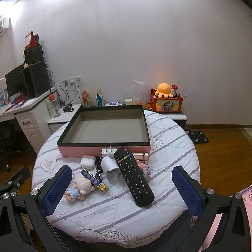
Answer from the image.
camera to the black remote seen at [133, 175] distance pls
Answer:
24.9 cm
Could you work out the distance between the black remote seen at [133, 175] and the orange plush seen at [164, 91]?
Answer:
106.4 cm
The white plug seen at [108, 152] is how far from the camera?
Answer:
30.5 cm
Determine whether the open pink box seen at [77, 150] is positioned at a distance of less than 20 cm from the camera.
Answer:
Nope
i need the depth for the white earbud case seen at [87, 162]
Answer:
31.2 cm
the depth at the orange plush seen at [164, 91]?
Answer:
113.2 cm
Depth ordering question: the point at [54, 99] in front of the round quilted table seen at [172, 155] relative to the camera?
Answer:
Nope
